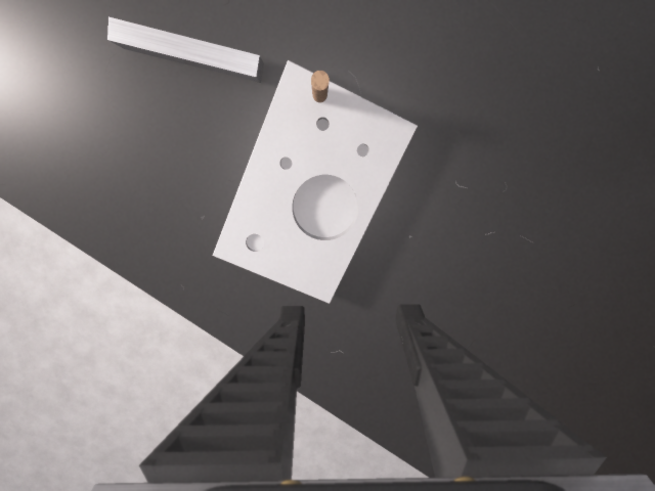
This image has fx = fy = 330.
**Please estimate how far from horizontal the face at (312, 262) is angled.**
0°

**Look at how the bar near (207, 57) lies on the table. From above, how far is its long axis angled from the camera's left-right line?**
13°

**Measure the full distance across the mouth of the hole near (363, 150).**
1 cm

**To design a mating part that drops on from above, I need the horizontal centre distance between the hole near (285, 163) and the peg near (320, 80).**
5 cm

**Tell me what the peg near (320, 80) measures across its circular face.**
1 cm

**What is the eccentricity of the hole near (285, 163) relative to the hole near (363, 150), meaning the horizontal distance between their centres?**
6 cm

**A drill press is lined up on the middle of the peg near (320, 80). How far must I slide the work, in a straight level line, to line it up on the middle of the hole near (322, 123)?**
2 cm

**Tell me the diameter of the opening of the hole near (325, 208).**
5 cm

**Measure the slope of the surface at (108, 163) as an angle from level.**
0°

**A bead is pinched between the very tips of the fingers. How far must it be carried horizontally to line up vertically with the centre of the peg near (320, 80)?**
10 cm

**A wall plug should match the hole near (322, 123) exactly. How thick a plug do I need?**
1 cm

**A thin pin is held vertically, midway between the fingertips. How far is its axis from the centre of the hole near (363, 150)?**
7 cm

